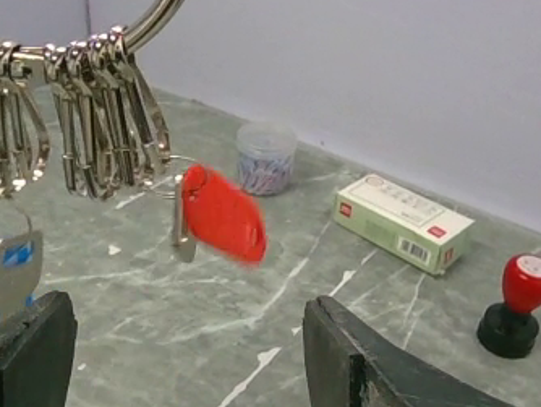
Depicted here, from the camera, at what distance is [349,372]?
3.83 inches

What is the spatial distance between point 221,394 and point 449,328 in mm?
192

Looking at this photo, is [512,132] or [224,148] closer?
[512,132]

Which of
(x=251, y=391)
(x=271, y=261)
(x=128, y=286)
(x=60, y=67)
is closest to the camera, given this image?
(x=60, y=67)

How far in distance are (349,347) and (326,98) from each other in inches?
25.43

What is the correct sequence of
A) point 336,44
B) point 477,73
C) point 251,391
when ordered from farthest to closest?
1. point 336,44
2. point 477,73
3. point 251,391

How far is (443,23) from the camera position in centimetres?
62.4

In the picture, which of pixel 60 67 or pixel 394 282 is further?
pixel 394 282

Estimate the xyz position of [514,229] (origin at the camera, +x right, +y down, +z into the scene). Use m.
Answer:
(0.232, 0.025, 0.632)

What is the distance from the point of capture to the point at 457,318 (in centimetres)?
52.1

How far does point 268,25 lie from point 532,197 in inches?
13.24

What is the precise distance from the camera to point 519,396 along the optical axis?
18.13 inches

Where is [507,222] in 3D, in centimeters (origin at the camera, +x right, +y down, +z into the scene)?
(23.1, 2.0, 64.6)

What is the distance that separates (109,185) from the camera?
142 millimetres

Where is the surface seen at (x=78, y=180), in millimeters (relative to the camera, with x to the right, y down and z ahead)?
(-44, -5, 142)

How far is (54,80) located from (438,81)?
570mm

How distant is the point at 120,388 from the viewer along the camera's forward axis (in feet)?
1.43

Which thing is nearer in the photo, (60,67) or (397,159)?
(60,67)

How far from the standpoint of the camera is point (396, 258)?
0.58 meters

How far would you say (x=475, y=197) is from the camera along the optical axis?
0.68 meters

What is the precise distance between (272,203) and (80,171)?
50.0 centimetres

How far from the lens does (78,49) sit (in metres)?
0.13

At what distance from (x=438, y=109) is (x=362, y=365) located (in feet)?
1.97
